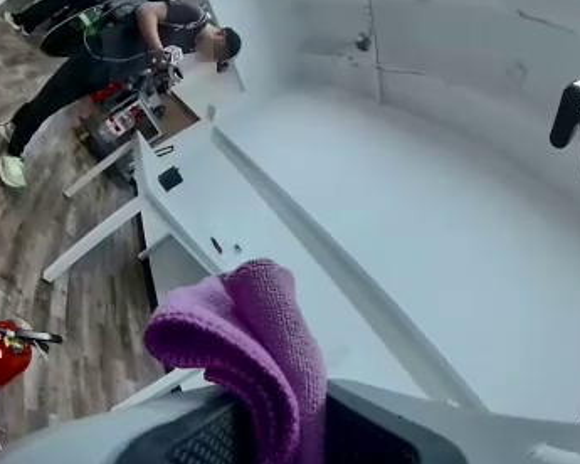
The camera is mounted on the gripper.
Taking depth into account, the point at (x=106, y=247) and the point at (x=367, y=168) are 2.09 metres apart.
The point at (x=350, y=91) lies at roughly 2.87 metres from the camera.
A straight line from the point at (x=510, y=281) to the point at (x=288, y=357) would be 1.62 metres long.
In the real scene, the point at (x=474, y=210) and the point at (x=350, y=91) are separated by 2.13 metres, point to point.
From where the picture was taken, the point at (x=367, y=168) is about 1.94 metres away.
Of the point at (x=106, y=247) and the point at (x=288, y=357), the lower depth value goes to the point at (x=288, y=357).
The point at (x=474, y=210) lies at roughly 1.47 metres from the camera.
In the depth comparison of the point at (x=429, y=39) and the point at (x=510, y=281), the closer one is the point at (x=510, y=281).
